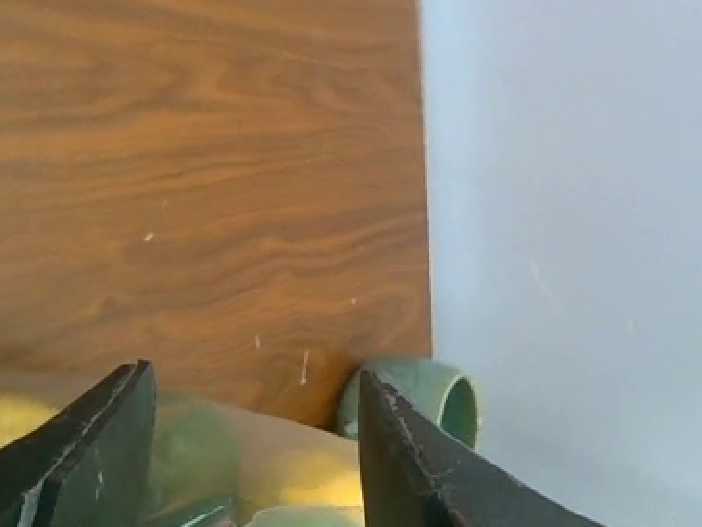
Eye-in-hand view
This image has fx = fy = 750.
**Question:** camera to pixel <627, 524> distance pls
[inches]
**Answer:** 28.9 in

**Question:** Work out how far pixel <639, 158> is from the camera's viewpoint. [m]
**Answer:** 0.684 m

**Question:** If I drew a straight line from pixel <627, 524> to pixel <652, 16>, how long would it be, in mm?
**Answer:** 468 mm

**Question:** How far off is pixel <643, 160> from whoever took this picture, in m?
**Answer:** 0.683 m

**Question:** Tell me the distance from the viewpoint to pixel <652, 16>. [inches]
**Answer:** 26.1 in

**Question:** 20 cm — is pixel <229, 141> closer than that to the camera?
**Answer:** no

